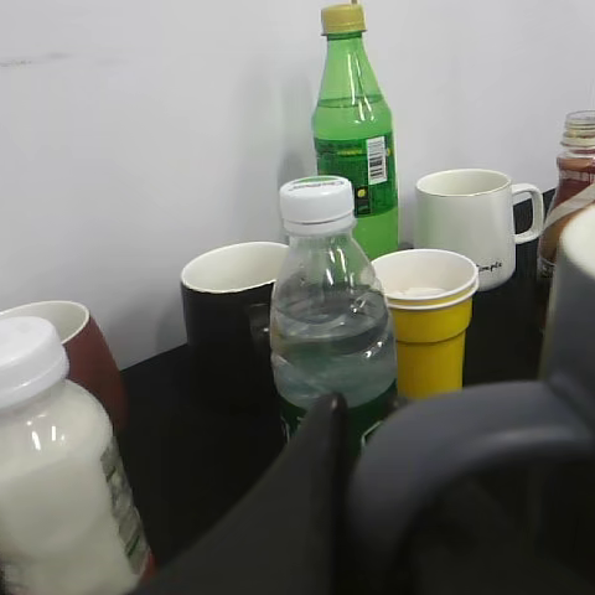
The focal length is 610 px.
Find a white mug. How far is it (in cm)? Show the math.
Pixel: (465, 205)
Edges: (420, 179), (516, 243)
Size in the image = √((516 − 420)² + (243 − 179)²) = 115 px
Real size ≈ 10.2 cm
Depth = focal length × real size ÷ size in the image = 610 × 10.2 ÷ 115 = 54.1 cm
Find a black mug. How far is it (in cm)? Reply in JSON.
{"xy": [239, 310], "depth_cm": 36.9}
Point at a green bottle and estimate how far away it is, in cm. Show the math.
Pixel: (352, 118)
Edges: (314, 134), (391, 128)
Size in the image = √((391 − 314)² + (134 − 128)²) = 77 px
Real size ≈ 5.6 cm
Depth = focal length × real size ÷ size in the image = 610 × 5.6 ÷ 77 = 44.4 cm
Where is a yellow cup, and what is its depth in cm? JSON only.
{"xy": [429, 285], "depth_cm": 40.8}
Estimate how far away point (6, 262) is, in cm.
39.2
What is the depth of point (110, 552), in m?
0.239
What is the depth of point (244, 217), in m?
0.495
